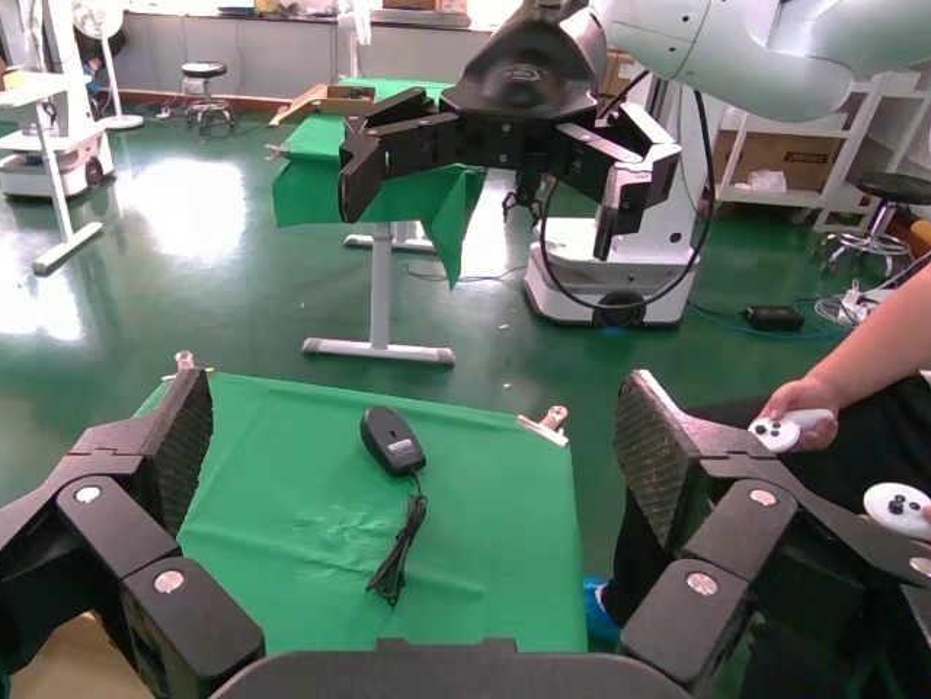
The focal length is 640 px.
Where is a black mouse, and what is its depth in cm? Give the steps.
Position in the image: (393, 439)
Edges: (371, 455), (409, 428)
Size in the image = √((409 − 371)² + (455 − 428)²) = 47 px
Actual size ≈ 6.0 cm
Depth = focal length × actual size ÷ size in the image = 640 × 6.0 ÷ 47 = 81.7 cm
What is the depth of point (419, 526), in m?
0.713
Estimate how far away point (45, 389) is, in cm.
205.6
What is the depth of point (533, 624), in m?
0.626
